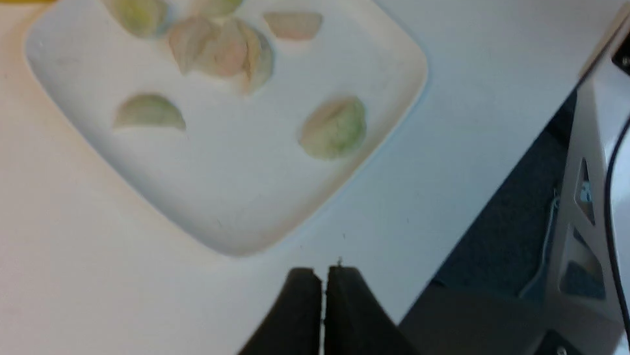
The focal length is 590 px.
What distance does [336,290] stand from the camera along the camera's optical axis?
104 mm

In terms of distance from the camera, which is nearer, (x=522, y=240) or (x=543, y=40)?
(x=543, y=40)

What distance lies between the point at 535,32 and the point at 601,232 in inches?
7.14

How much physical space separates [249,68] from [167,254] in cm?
15.0

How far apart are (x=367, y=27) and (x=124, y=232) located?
9.88 inches

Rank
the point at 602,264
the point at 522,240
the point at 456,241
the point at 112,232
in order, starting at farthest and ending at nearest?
the point at 522,240
the point at 602,264
the point at 456,241
the point at 112,232

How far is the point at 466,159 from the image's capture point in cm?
46.6

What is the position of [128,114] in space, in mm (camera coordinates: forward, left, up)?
(422, 134, 45)

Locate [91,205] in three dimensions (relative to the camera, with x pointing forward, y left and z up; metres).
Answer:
(0.402, 0.152, -0.019)

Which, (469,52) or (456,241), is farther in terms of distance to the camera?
(469,52)

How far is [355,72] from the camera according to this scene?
47.0 cm

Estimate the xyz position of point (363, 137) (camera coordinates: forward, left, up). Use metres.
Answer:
(0.452, -0.038, 0.031)

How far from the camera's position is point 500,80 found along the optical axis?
496 millimetres

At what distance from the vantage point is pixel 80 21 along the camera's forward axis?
432 mm

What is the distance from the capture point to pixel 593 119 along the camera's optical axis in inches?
20.08

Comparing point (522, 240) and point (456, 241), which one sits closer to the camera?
point (456, 241)

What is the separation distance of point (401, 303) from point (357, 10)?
0.782ft

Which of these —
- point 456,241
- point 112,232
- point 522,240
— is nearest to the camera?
point 112,232

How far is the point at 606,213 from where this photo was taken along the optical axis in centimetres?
48.6

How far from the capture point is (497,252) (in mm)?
1336

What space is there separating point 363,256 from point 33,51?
0.900 feet

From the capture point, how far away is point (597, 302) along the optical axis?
500mm

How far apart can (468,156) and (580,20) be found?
0.183 metres
